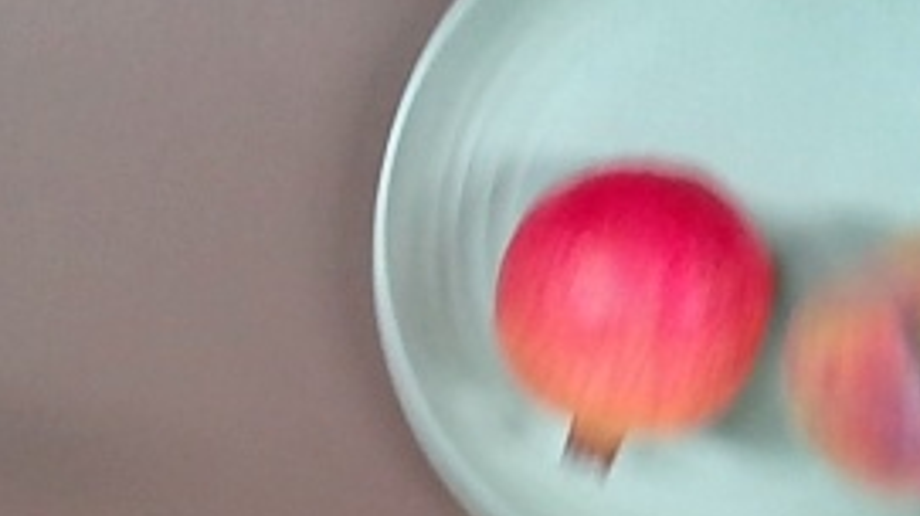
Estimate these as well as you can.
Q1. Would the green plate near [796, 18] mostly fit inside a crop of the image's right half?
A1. yes

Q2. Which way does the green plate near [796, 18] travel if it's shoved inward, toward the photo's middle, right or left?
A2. left

